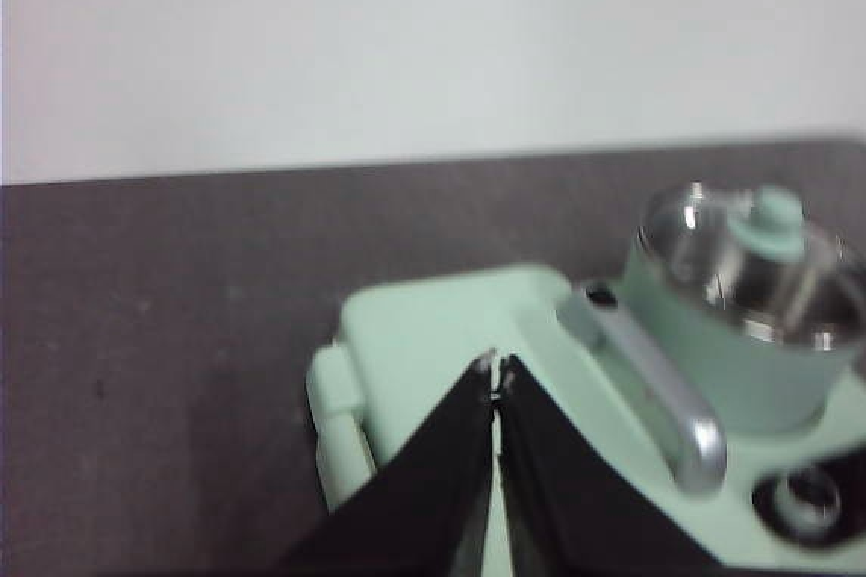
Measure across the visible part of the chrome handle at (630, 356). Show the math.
Real size ≈ 13.6 cm
Endpoints: (579, 285), (721, 483)
Apparent size = √((721 - 579)² + (483 - 285)²) = 244 px
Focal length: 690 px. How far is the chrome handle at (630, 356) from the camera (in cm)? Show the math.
Depth = focal length · real size / apparent size = 690 · 13.6 / 244 = 38.5 cm
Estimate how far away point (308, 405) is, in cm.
47.1
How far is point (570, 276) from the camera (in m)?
0.642
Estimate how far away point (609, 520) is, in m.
0.073
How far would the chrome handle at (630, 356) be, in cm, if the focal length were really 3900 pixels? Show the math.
Depth = focal length · real size / apparent size = 3900 · 13.6 / 244 = 217.4 cm
